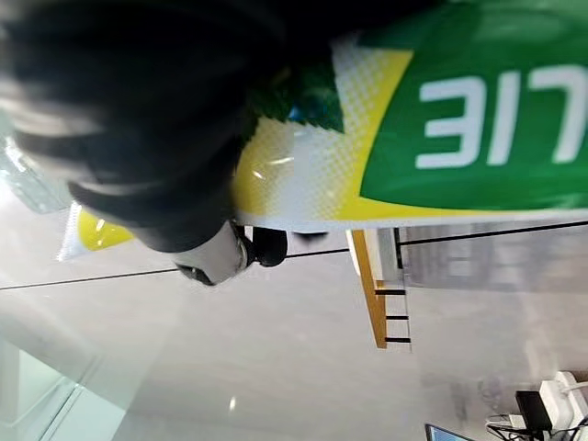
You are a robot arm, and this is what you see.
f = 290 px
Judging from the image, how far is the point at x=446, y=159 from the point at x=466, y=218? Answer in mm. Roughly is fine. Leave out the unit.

29

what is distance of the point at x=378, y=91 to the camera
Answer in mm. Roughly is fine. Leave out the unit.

95

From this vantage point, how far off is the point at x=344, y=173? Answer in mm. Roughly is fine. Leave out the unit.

120

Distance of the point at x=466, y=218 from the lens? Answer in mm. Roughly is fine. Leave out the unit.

113

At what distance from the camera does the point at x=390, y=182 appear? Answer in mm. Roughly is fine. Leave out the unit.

107

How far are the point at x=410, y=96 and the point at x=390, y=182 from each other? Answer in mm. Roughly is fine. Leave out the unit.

29

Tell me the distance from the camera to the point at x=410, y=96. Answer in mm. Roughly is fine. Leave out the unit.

91

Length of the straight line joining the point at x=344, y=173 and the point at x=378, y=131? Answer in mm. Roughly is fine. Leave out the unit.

21

